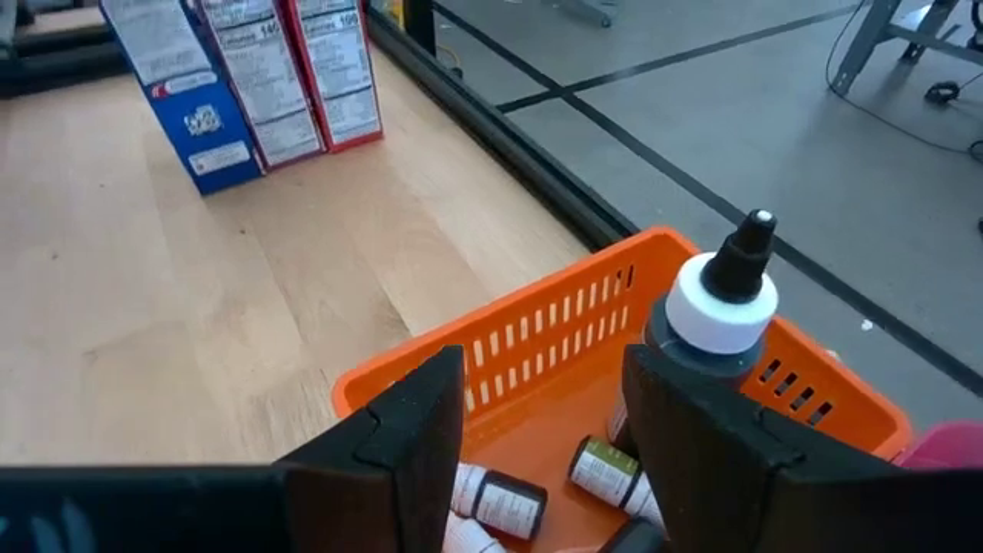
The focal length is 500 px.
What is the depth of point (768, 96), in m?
2.147
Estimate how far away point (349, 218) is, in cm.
30.3
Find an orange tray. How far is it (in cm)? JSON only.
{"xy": [544, 338], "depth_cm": 20.8}
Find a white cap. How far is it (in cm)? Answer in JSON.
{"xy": [722, 327], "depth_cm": 13.2}
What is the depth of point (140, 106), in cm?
39.4
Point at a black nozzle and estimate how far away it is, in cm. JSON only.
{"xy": [734, 268], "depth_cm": 12.7}
